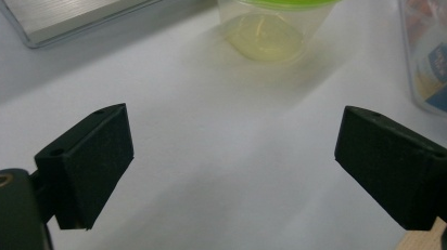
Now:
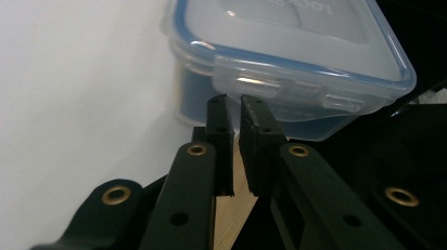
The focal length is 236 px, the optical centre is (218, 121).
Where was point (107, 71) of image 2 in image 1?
[349, 65]
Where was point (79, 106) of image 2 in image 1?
[337, 86]
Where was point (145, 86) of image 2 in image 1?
[380, 79]
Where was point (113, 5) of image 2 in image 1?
[338, 17]
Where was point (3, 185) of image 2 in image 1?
[307, 128]
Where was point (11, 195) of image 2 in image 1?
[313, 135]
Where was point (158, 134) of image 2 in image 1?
[401, 117]
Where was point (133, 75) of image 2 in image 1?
[369, 70]
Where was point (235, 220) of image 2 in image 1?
out of view
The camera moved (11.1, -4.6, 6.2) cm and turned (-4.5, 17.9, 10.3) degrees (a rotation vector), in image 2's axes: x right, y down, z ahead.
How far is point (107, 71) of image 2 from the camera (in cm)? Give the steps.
Same point in image 1: (349, 65)
Lens distortion: small
Corrected for the turn = (349, 65) rotated by (4.5, -17.9, -10.3) degrees = (254, 37)
Parallax in x = 254 − 107 = 147 px
Pixels from centre = 254 − 218 = 36 px
Depth = (focal length × move right − pixels from centre × move ahead) / parallax = (236 × 11.1 − 36 × 6.2) / 147 = (2619.6 − 223.2) / 147 = 2396.4 / 147 = 16.3 cm
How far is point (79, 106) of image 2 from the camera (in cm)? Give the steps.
Same point in image 1: (337, 86)
Lens distortion: small
Corrected for the turn = (337, 86) rotated by (4.5, -17.9, -10.3) degrees = (247, 58)
Parallax in x = 247 − 79 = 168 px
Pixels from centre = 247 − 218 = 29 px
Depth = (focal length × move right − pixels from centre × move ahead) / parallax = (236 × 11.1 − 29 × 6.2) / 168 = (2619.6 − 179.8) / 168 = 2439.8 / 168 = 14.5 cm
